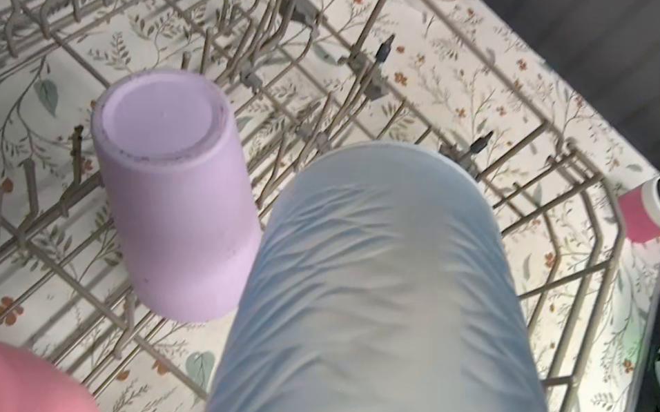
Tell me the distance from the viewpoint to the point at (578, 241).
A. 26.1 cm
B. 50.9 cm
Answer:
B
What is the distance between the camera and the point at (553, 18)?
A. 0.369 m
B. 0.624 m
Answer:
B
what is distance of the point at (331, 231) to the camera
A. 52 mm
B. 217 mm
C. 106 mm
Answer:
C
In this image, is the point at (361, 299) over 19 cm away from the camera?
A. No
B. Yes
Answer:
A
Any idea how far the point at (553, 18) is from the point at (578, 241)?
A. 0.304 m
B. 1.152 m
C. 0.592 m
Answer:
A
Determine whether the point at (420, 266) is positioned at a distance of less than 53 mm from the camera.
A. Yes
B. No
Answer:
B
